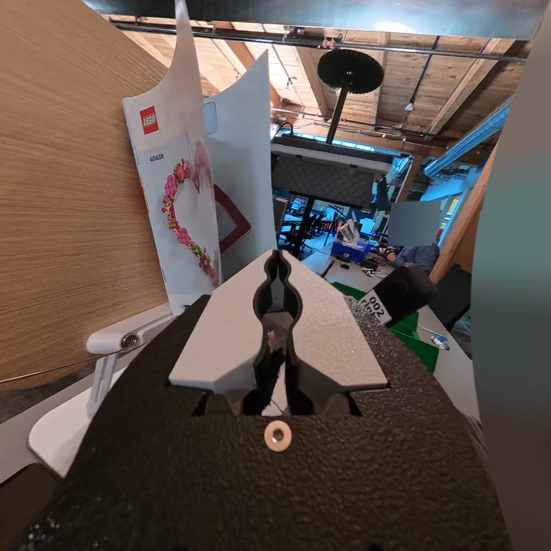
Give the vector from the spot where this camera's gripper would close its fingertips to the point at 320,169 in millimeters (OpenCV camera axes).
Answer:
(99, -221, 362)

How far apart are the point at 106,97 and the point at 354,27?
2.38 metres

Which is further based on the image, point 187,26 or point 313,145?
point 313,145

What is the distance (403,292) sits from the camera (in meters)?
0.24

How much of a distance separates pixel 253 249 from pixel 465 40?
463.8 cm

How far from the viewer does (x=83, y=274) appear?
15.6 cm

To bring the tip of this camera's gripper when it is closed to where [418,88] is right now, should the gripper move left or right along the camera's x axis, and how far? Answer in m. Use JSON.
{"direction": "right", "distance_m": 2.510}

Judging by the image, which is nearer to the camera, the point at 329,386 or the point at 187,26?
the point at 329,386

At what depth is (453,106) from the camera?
378.0cm

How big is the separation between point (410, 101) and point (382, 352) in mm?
6038

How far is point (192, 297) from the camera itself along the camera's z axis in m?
0.19

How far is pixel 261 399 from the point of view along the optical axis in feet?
1.14

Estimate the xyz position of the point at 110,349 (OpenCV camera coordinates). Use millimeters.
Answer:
(-117, 53, 164)

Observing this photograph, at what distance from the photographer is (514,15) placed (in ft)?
4.64

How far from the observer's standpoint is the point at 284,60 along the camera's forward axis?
4.29 m

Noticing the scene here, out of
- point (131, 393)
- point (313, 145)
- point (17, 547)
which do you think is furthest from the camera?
point (313, 145)

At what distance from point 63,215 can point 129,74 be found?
120mm

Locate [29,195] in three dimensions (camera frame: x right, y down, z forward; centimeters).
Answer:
(-13.6, -4.4, 12.8)

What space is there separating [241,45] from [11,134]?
560.2 cm

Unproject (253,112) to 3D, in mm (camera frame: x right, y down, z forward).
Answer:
(-15, -112, 158)

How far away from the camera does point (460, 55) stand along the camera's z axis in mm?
2511

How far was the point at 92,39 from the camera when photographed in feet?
0.49

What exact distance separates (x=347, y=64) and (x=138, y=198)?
1706mm

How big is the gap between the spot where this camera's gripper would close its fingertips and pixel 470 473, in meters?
0.12

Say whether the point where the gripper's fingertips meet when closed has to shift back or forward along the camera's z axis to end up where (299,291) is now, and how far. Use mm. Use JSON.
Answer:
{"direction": "back", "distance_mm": 54}

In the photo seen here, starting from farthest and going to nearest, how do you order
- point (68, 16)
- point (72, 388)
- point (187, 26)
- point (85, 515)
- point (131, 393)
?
point (72, 388) → point (68, 16) → point (187, 26) → point (131, 393) → point (85, 515)

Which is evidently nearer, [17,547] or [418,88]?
[17,547]
